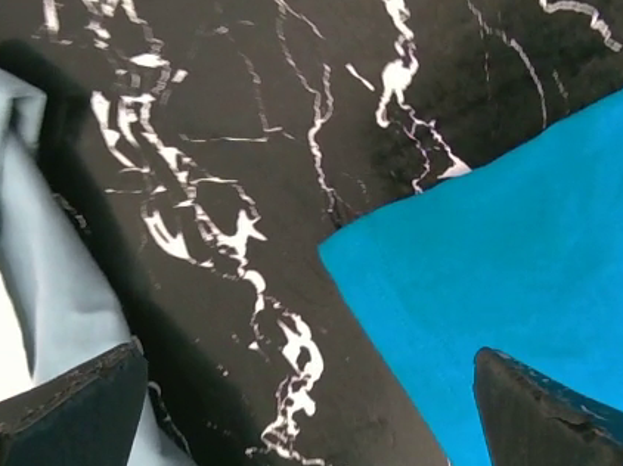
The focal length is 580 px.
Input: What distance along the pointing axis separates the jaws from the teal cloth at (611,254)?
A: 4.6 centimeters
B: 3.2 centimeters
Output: B
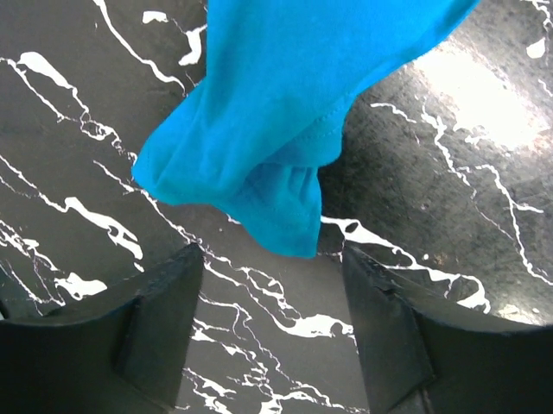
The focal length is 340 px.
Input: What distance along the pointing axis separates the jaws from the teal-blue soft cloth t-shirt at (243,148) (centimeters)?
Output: 0.6 centimeters
